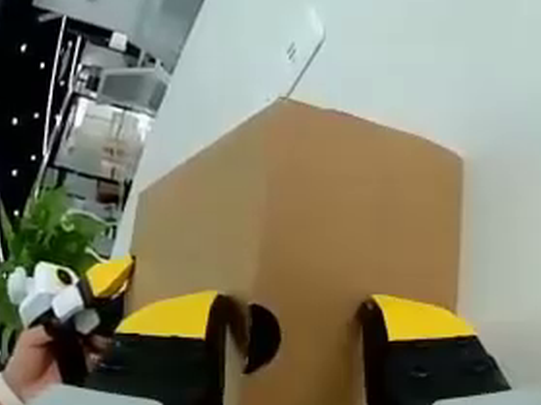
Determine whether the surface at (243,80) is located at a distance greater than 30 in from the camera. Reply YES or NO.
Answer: NO.
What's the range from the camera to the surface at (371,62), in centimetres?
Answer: Somewhere near 24.4 cm.
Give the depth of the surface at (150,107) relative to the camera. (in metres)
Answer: I'd say 2.622 m.
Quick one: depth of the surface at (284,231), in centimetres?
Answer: It's about 12.2 cm away.
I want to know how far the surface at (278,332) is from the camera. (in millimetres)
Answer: Looks like 116 mm.
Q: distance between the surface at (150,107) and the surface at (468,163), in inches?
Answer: That's roughly 105.7 in.
